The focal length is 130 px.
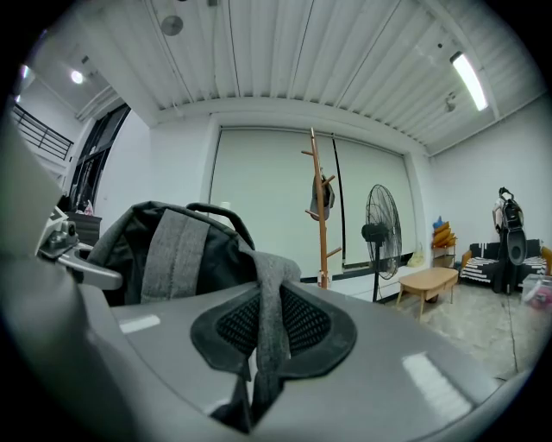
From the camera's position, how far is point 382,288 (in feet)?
5.234

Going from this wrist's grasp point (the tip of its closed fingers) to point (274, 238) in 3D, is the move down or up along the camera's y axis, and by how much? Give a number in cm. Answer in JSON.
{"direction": "down", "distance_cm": 20.7}

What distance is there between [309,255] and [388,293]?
1675 millimetres

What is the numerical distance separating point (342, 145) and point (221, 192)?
1906 millimetres

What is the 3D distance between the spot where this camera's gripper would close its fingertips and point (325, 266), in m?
0.686

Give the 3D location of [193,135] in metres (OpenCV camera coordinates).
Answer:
(-1.221, -1.165, 1.496)

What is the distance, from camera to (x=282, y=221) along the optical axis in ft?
5.086

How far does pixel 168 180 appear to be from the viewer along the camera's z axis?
1411 mm

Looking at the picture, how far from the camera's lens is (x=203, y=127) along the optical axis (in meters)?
1.524

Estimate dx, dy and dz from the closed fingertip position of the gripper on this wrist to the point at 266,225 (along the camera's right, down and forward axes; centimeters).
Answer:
(-13.9, 5.3, 141.6)

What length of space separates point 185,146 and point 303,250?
2158 mm

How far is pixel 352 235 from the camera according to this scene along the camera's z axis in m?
1.652

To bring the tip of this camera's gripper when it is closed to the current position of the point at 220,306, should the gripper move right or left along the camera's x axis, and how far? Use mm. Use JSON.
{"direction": "left", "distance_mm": 26}

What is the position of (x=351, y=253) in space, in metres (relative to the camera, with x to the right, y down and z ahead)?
(1.026, 0.514, 1.648)

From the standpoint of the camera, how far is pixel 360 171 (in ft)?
5.779

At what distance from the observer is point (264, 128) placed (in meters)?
1.634

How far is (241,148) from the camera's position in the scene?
160.4 cm

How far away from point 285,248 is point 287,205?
0.513 meters

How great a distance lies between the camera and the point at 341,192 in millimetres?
1669

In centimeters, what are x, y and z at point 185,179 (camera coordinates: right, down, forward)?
(-120.8, -47.6, 143.5)

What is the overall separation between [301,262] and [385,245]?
948 millimetres

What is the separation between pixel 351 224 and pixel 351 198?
378mm
